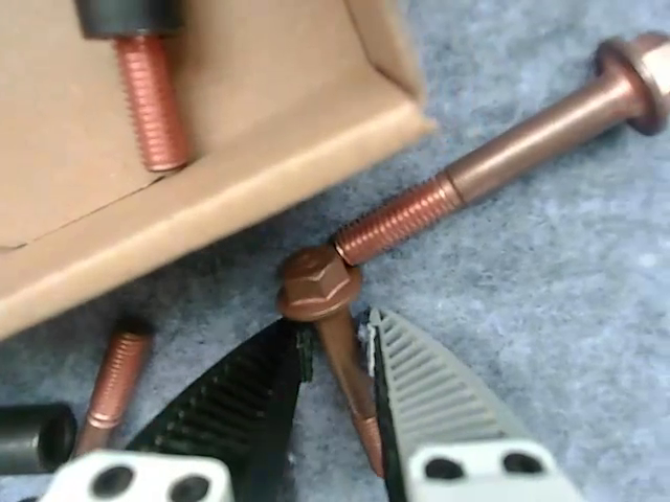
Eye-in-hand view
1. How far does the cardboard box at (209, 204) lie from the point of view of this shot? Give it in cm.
6cm.
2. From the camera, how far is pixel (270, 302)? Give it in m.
0.12m.
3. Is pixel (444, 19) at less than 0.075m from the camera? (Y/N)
N.
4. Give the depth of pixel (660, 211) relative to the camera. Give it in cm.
11cm.
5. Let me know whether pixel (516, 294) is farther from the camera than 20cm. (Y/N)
N.
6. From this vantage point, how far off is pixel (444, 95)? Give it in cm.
10cm.
